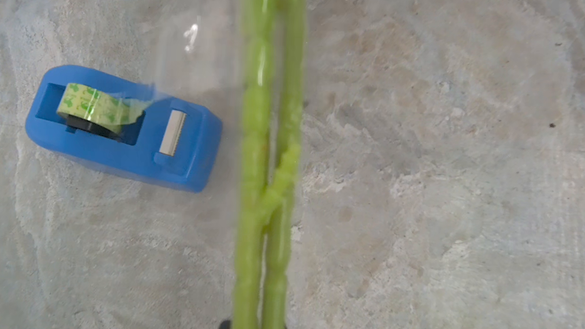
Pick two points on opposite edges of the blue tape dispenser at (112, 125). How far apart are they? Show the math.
True size ~ 12.1 cm
Edge pixels: (33, 102), (215, 155)
Size in pixels = sqrt((215 - 33)**2 + (155 - 102)**2) = 190 px
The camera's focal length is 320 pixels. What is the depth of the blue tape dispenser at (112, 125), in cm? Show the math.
Distance = focal length * true size / size in pixels = 320 * 12.1 / 190 = 20.4 cm
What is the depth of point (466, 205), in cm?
17.5
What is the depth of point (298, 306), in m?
0.183
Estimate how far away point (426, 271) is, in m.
0.172
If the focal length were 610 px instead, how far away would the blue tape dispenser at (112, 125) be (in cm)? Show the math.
Distance = focal length * true size / size in pixels = 610 * 12.1 / 190 = 38.8 cm
